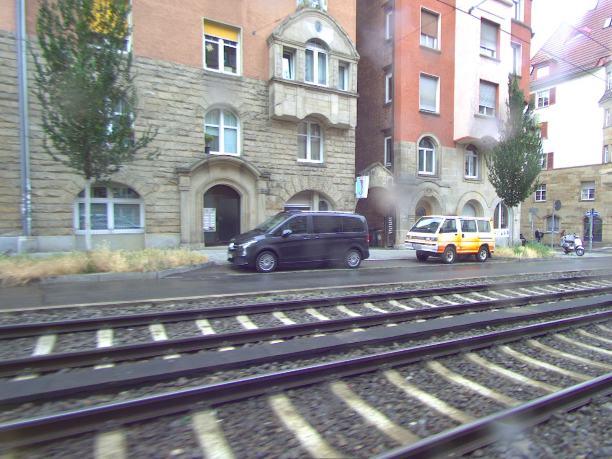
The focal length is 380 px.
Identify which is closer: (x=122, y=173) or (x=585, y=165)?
(x=122, y=173)

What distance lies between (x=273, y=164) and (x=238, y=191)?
75.1 inches

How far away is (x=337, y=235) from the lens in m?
12.8

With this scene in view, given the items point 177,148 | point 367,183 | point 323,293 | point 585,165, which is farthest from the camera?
point 585,165

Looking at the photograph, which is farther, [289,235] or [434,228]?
[434,228]

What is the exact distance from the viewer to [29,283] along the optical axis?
8843 millimetres

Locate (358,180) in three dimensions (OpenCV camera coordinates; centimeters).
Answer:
(257, -231, 1836)

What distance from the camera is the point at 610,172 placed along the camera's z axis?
3310cm

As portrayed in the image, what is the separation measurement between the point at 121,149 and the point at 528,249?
60.1 feet

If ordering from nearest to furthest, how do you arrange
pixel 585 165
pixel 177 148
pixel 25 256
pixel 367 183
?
pixel 25 256, pixel 177 148, pixel 367 183, pixel 585 165

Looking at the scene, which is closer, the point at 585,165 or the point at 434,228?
the point at 434,228

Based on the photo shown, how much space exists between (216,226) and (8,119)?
7464mm

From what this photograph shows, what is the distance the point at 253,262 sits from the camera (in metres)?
11.6

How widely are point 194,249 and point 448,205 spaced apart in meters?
15.6

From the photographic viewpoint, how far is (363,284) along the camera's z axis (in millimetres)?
8629

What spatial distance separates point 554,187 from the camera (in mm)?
38010

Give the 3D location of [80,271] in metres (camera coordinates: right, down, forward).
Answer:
(-5.41, 0.96, 9.40)

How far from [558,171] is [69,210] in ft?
139

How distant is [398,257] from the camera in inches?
630

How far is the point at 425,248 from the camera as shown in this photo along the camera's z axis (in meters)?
16.0

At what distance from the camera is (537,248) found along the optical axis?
18695 millimetres

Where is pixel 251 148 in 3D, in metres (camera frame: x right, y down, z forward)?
(-2.30, -3.30, 16.26)

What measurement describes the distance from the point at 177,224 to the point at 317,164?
6.75 metres
